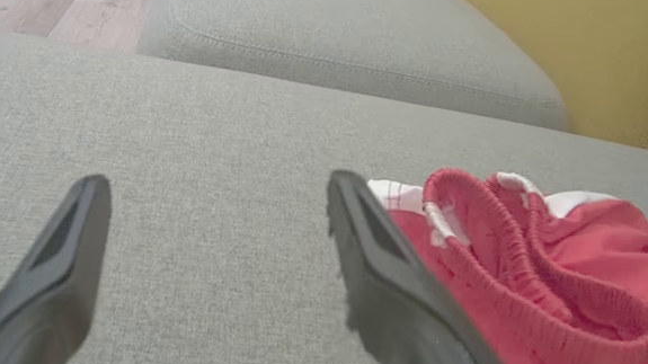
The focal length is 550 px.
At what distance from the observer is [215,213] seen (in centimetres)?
29.3

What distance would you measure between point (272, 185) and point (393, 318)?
0.249 meters

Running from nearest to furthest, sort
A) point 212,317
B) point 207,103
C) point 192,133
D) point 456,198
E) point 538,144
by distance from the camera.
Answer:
point 212,317 < point 456,198 < point 192,133 < point 207,103 < point 538,144

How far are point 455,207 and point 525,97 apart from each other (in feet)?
1.721

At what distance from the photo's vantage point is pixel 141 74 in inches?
16.25

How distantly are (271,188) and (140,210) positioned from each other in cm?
8.0

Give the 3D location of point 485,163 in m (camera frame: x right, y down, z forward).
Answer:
(0.115, -0.014, 0.430)

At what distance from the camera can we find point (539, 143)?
0.505 m

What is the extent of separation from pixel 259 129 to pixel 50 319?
315 millimetres

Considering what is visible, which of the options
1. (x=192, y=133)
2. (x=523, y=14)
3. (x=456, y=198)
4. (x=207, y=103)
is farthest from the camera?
(x=523, y=14)

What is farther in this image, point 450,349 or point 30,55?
point 30,55

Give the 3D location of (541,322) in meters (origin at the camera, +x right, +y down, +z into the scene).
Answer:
(0.080, 0.052, 0.229)

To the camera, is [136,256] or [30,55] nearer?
[136,256]

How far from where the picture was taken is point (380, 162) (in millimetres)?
386

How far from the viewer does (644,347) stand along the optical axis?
216 millimetres

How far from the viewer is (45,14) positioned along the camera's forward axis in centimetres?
128.2

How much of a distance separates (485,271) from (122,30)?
1.302 meters

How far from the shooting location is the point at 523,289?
24.9 centimetres

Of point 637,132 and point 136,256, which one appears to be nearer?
point 136,256

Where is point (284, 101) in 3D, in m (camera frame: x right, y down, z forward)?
(-0.032, -0.064, 0.439)

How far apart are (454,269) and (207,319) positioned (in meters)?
0.109

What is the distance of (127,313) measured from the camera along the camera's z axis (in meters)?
0.228

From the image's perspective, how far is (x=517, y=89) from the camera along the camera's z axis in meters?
0.742
